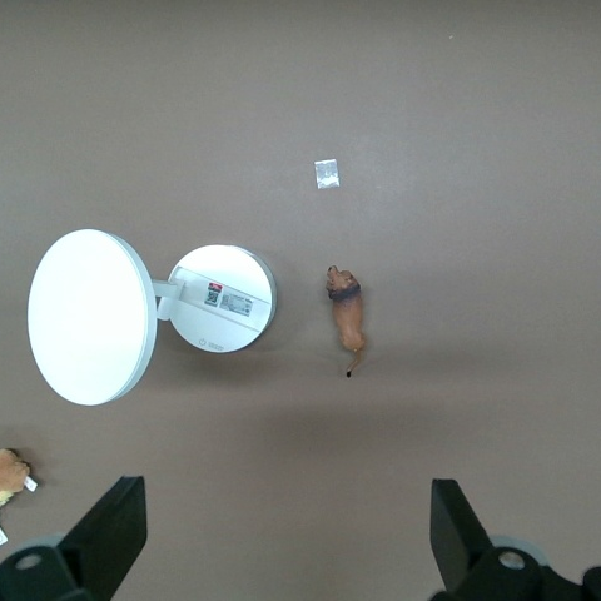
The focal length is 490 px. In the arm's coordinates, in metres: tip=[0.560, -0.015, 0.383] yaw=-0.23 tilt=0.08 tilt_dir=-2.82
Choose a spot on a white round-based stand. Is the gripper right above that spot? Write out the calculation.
White round-based stand: pixel (223, 298)
Where the gripper would land: (334, 321)
Offset right in the picture ≈ -0.121 m
Offset up in the picture ≈ 0.023 m
Picture right, in the arm's axes = (cos(yaw), sin(yaw)) = (cos(-0.23), sin(-0.23)) = (0.974, -0.228)
Picture up, in the arm's axes = (-sin(yaw), cos(yaw)) = (0.228, 0.974)
Move = offset right × picture right + offset up × picture up = -0.121 × (0.974, -0.228) + 0.023 × (0.228, 0.974) = (-0.113, 0.050) m
New position = tip + move = (0.560, -0.015) + (-0.113, 0.050) = (0.447, 0.035) m
Length of the move = √((-0.113)² + 0.050²) = 0.124 m
Lined up (within 0.02 m)? 0.124 ≥ 0.02, so no
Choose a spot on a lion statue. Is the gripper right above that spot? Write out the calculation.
Lion statue: pixel (348, 321)
Where the gripper would land: (334, 321)
Offset right in the picture ≈ 0.015 m
Offset up in the picture ≈ 0.001 m
Picture right, in the arm's axes = (cos(yaw), sin(yaw)) = (cos(-0.23), sin(-0.23)) = (0.974, -0.228)
Picture up, in the arm's axes = (-sin(yaw), cos(yaw)) = (0.228, 0.974)
Move = offset right × picture right + offset up × picture up = 0.015 × (0.974, -0.228) + 0.001 × (0.228, 0.974) = (0.015, -0.002) m
New position = tip + move = (0.560, -0.015) + (0.015, -0.002) = (0.575, -0.017) m
Length of the move = √(0.015² + (-0.002)²) = 0.015 m
Lined up (within 0.02 m)? 0.015 < 0.02, so yes
